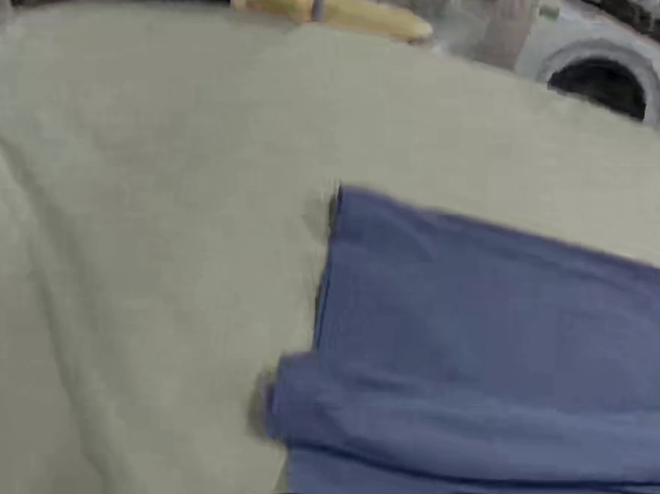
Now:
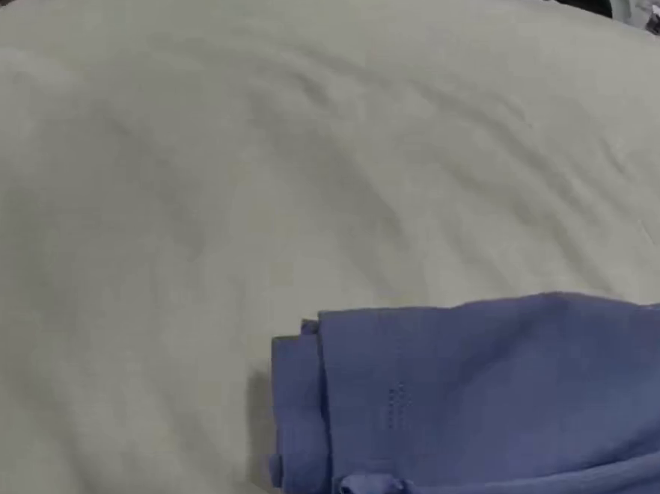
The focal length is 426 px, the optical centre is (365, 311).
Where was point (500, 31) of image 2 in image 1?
[525, 180]
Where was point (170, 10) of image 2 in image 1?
[167, 98]
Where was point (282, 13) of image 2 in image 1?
[286, 134]
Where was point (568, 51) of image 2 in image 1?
[594, 210]
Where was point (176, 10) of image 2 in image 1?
[172, 102]
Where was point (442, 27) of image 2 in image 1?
[462, 176]
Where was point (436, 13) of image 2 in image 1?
[460, 145]
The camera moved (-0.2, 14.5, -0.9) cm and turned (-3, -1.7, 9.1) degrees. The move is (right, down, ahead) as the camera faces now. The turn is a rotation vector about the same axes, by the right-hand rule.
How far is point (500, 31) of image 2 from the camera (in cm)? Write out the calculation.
In image 1: (525, 180)
Lens distortion: too large to triangulate
Estimated depth ≈ 42.5 cm
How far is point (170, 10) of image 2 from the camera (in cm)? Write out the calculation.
In image 1: (167, 98)
Lens distortion: too large to triangulate
Estimated depth ≈ 38.3 cm
